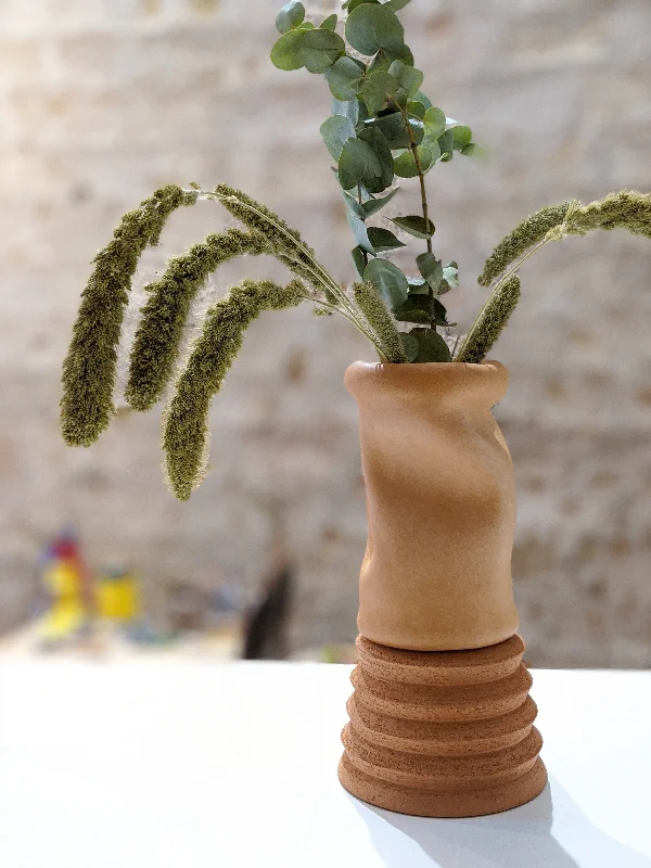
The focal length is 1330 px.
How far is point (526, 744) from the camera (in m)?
0.765
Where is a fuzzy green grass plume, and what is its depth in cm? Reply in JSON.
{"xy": [109, 319], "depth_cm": 68.0}
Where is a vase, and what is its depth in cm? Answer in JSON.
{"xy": [437, 599], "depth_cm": 75.0}
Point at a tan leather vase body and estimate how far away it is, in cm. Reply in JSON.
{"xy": [434, 507], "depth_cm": 74.7}
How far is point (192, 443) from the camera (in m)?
0.702
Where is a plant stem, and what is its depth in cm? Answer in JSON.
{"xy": [422, 201], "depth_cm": 77.0}
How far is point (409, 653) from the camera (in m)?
0.756
